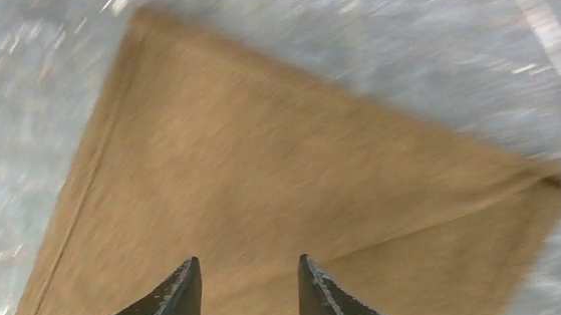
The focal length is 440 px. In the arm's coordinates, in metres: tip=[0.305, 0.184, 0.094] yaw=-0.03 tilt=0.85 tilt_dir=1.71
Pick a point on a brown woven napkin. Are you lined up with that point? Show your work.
Brown woven napkin: at (245, 168)
Where the gripper would land, going straight down: (281, 241)
Error right in the image ≈ -0.019 m
Error up in the image ≈ 0.040 m
Image right, in the arm's axes = (cos(yaw), sin(yaw)) = (cos(-0.03), sin(-0.03)) = (1.000, -0.030)
Image up, in the arm's axes = (-sin(yaw), cos(yaw)) = (0.030, 1.000)
Move = error right · image right + error up · image up = -0.019 · (1.000, -0.030) + 0.040 · (0.030, 1.000) = (-0.018, 0.041) m
Goal = tip + move = (0.305, 0.184) + (-0.018, 0.041) = (0.287, 0.225) m
Distance to move = √((-0.018)² + 0.041²) = 0.045 m
Lined up (within 0.02 m)? 0.045 ≥ 0.02, so no
